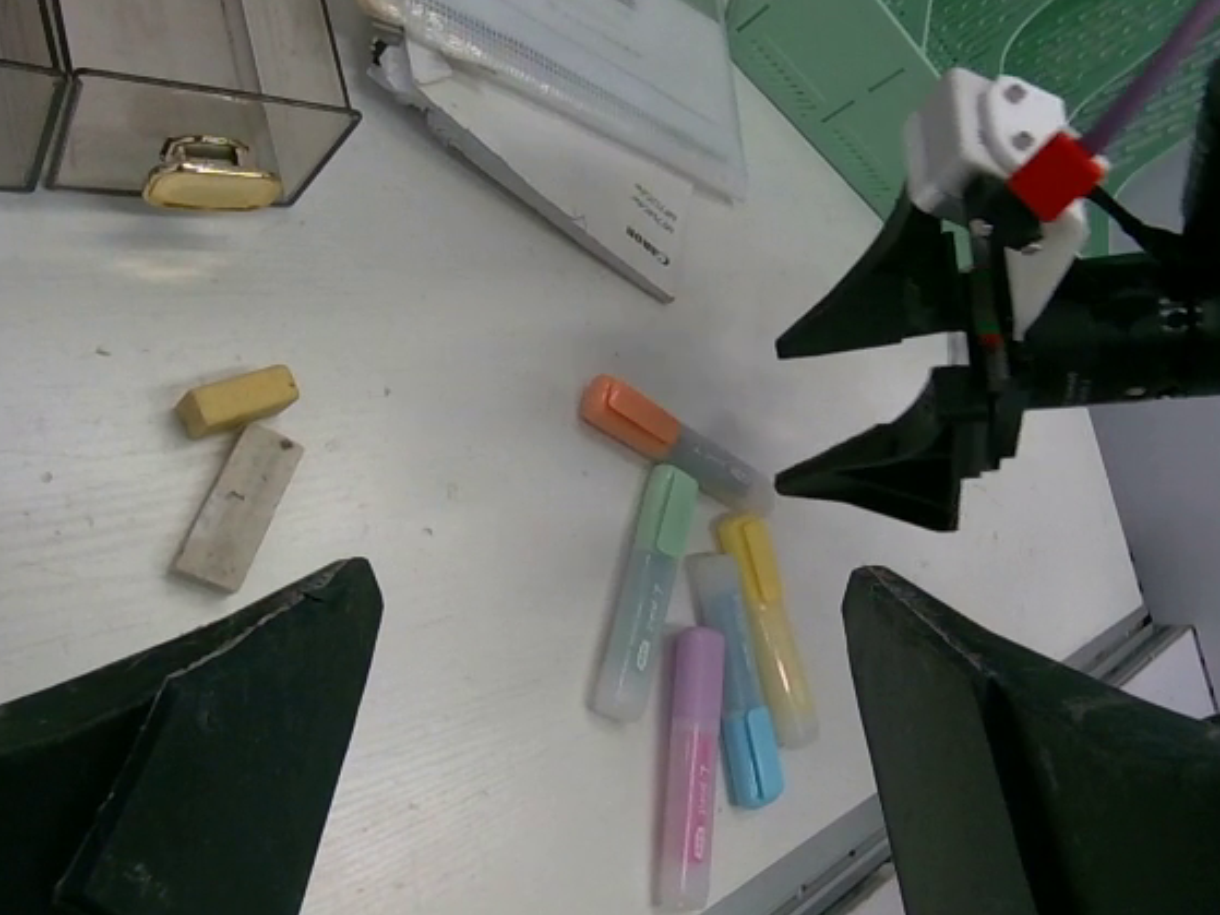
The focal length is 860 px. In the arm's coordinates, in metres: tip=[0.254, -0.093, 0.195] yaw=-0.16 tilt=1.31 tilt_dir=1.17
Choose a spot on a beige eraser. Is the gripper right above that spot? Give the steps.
Beige eraser: pixel (243, 507)
Going straight down, the gripper lands at: (271, 674)
Error right in the picture ≈ -0.019 m
Error up in the picture ≈ 0.051 m
Picture right, in the arm's axes = (cos(yaw), sin(yaw)) = (cos(-0.16), sin(-0.16)) = (0.987, -0.159)
Picture up, in the arm's axes = (-sin(yaw), cos(yaw)) = (0.159, 0.987)
Move = error right · picture right + error up · picture up = -0.019 · (0.987, -0.159) + 0.051 · (0.159, 0.987) = (-0.011, 0.053) m
New position = tip + move = (0.254, -0.093) + (-0.011, 0.053) = (0.243, -0.040) m
Distance to move = √((-0.011)² + 0.053²) = 0.054 m
Lined up (within 0.02 m)? 0.054 ≥ 0.02, so no
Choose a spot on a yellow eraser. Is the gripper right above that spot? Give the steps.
Yellow eraser: pixel (236, 402)
Going straight down, the gripper lands at: (271, 674)
Error right in the picture ≈ -0.029 m
Error up in the picture ≈ 0.080 m
Picture right, in the arm's axes = (cos(yaw), sin(yaw)) = (cos(-0.16), sin(-0.16)) = (0.987, -0.159)
Picture up, in the arm's axes = (-sin(yaw), cos(yaw)) = (0.159, 0.987)
Move = error right · picture right + error up · picture up = -0.029 · (0.987, -0.159) + 0.080 · (0.159, 0.987) = (-0.016, 0.084) m
New position = tip + move = (0.254, -0.093) + (-0.016, 0.084) = (0.238, -0.009) m
Distance to move = √((-0.016)² + 0.084²) = 0.086 m
Lined up (within 0.02 m)? 0.086 ≥ 0.02, so no
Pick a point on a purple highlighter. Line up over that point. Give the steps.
Purple highlighter: pixel (697, 765)
Going straight down, the gripper lands at: (271, 674)
Error right in the picture ≈ 0.177 m
Error up in the picture ≈ -0.026 m
Picture right, in the arm's axes = (cos(yaw), sin(yaw)) = (cos(-0.16), sin(-0.16)) = (0.987, -0.159)
Picture up, in the arm's axes = (-sin(yaw), cos(yaw)) = (0.159, 0.987)
Move = error right · picture right + error up · picture up = 0.177 · (0.987, -0.159) + (-0.026) · (0.159, 0.987) = (0.171, -0.054) m
New position = tip + move = (0.254, -0.093) + (0.171, -0.054) = (0.425, -0.147) m
Distance to move = √(0.171² + (-0.054)²) = 0.179 m
Already lined up (within 0.02 m)? 0.179 ≥ 0.02, so no
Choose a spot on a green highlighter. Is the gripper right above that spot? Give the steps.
Green highlighter: pixel (644, 588)
Going straight down, the gripper lands at: (271, 674)
Error right in the picture ≈ 0.148 m
Error up in the picture ≈ 0.047 m
Picture right, in the arm's axes = (cos(yaw), sin(yaw)) = (cos(-0.16), sin(-0.16)) = (0.987, -0.159)
Picture up, in the arm's axes = (-sin(yaw), cos(yaw)) = (0.159, 0.987)
Move = error right · picture right + error up · picture up = 0.148 · (0.987, -0.159) + 0.047 · (0.159, 0.987) = (0.154, 0.023) m
New position = tip + move = (0.254, -0.093) + (0.154, 0.023) = (0.408, -0.070) m
Distance to move = √(0.154² + 0.023²) = 0.156 m
Lined up (within 0.02 m)? 0.156 ≥ 0.02, so no
